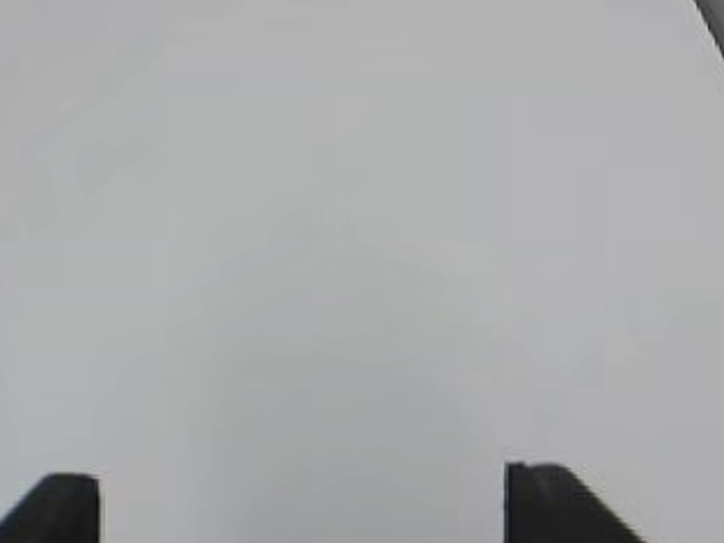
(1) For this image, is the spot at pixel (244,308) less than 0.2 m away from the camera?
Solution: no
(2) How far away does the spot at pixel (81,266) sit from the point where this was shot?
Solution: Around 0.428 m.
(3) From the camera's viewpoint, is the spot at pixel (49,408) closer in than the spot at pixel (544,10)?
Solution: yes
(4) Distance from the spot at pixel (450,120) to the spot at pixel (244,308)?
Solution: Around 0.131 m.
(5) How far is the spot at pixel (257,207) from me, looking through this camera?
Solution: Depth: 0.451 m.
(6) the depth at the spot at pixel (450,120)?
Solution: The camera is 0.487 m from the spot at pixel (450,120).
(7) From where this photo was taken, how far away is the spot at pixel (315,129)?
Solution: It's 0.478 m away.
(8) Please determine how far apart the spot at pixel (49,408) and the spot at pixel (81,266) are.
Solution: approx 0.063 m
